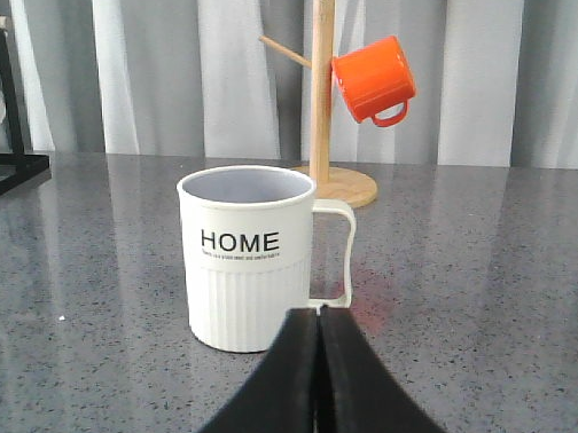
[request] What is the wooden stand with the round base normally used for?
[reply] It is normally used for hanging mugs by their handles.
[request] quick check: the spot at pixel (164, 248) or the point seen at (254, 257) closer to cam? Return JSON.
[reply] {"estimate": "point seen at (254, 257)"}
[request] Which is farther out, the spot at pixel (102, 148) or the spot at pixel (399, 91)? Return JSON.
[reply] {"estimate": "spot at pixel (102, 148)"}
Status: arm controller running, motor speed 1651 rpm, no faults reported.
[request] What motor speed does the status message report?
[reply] The reported motor speed is 1651 rpm.
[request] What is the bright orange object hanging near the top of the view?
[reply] A mug
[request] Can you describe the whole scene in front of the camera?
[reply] A white mug with lettering on its side stands on a dark speckled countertop. Behind it, an orange mug hangs from a wooden stand in front of a pale curtain-like backdrop. A dark gripper tip pokes in from the bottom edge, and part of a black object shows at the left.
[request] What depth would a depth sensor at the camera report for the spot at pixel (196, 424)? Use cm. No need to be exact. Return JSON.
[reply] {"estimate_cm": 28}
